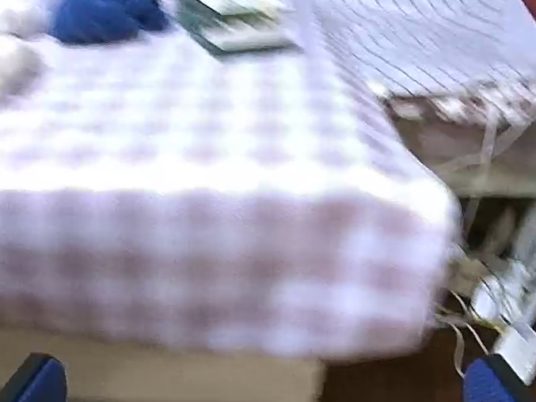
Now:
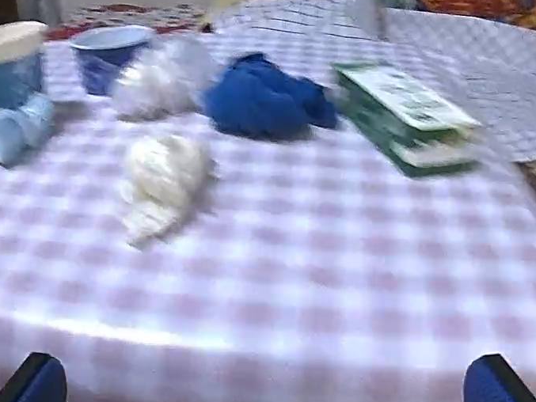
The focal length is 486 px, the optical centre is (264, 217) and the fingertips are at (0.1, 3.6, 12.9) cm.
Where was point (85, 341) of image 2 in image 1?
out of view
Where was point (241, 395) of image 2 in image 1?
[8, 228]
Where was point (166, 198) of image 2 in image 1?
out of view
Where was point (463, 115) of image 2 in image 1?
[271, 1]
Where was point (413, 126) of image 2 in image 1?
[218, 11]
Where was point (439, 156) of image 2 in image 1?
[244, 37]
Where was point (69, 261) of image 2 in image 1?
out of view
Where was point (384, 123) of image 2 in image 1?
[199, 16]
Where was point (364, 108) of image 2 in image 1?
[189, 10]
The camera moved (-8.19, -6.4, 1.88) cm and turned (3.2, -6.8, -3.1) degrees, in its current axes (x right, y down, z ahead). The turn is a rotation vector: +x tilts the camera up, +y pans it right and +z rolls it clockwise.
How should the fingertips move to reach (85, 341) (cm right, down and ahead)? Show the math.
Same point in image 1: out of view, so can't triangulate
Depth by eye: about 19.8 cm
Right of the camera: about -7.8 cm
Down from the camera: about 5.4 cm
From the fingertips = (right, down, depth) - fingertips = (-7.8, 5.4, 19.8) - (0.1, 3.6, 12.9) = (-7.9, 1.8, 6.9) cm
Between the fingers? no
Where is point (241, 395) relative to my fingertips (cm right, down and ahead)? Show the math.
Same point in image 1: (8, 228)
Lens distortion: too large to triangulate
Depth by eye: about 19.3 cm
Right of the camera: about -1.0 cm
Down from the camera: about 7.4 cm
From the fingertips = (right, down, depth) - fingertips = (-1.0, 7.4, 19.3) - (0.1, 3.6, 12.9) = (-1.1, 3.8, 6.4) cm
Between the fingers? no
